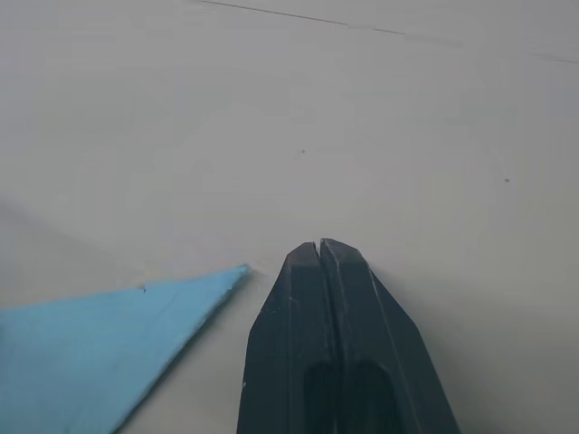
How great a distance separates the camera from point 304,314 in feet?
0.215

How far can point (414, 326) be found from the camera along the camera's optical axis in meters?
0.066

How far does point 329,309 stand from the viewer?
69 millimetres

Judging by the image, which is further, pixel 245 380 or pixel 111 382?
pixel 111 382

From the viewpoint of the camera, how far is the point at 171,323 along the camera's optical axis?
0.093 metres

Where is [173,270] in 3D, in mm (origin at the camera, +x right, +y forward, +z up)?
(-35, 105, -17)

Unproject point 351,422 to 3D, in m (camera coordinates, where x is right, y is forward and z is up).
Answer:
(0.011, 0.062, -0.037)

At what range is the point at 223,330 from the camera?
9.3 cm

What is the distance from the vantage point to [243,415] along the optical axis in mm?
54

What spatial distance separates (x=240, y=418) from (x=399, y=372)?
0.026 meters

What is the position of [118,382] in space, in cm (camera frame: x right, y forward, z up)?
(-4.3, 8.8, -4.2)

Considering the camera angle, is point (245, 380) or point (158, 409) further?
point (158, 409)

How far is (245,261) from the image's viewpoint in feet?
0.335

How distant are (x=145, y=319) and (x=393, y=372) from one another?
0.068 metres

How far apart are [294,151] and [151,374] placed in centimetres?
8.4

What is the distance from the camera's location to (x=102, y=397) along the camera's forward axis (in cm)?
8.6

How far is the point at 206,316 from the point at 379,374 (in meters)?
0.052

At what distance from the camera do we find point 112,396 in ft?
0.281

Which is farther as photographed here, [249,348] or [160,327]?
[160,327]
